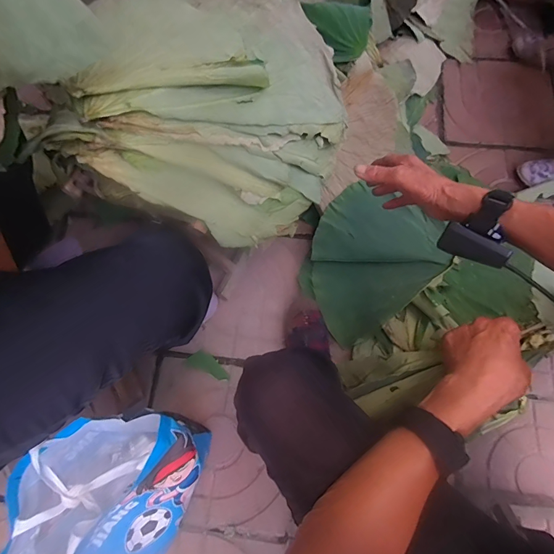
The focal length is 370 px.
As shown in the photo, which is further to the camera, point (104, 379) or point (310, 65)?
point (310, 65)

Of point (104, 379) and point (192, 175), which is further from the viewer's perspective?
point (192, 175)

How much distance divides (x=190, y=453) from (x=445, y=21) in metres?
1.22

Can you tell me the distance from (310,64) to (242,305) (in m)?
0.48

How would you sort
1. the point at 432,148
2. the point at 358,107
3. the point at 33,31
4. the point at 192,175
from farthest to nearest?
1. the point at 432,148
2. the point at 358,107
3. the point at 192,175
4. the point at 33,31

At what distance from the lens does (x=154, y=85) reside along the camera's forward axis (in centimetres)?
47.6

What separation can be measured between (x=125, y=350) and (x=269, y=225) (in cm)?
28.9

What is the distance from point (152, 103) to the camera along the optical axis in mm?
467

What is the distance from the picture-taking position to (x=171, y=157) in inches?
19.66

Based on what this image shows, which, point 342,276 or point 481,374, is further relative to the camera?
point 342,276

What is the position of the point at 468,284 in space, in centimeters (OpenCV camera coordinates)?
(41.2, 1.7, 79.1)

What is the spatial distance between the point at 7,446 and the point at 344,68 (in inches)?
37.48

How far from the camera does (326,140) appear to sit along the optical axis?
0.56 m

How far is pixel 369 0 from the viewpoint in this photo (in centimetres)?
91.2

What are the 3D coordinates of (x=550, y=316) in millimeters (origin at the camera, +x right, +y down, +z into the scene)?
(545, 78, 734)

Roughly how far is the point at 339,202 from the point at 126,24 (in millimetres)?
513

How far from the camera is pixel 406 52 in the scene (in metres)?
0.98

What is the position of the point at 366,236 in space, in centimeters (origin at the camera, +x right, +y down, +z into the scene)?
(19.3, -8.8, 79.8)

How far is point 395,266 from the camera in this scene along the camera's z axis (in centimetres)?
76.8

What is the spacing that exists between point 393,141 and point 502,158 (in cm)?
28.0

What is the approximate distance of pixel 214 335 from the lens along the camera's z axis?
809 mm

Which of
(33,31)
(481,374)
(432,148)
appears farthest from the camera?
(432,148)

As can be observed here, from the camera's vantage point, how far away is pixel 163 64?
493mm
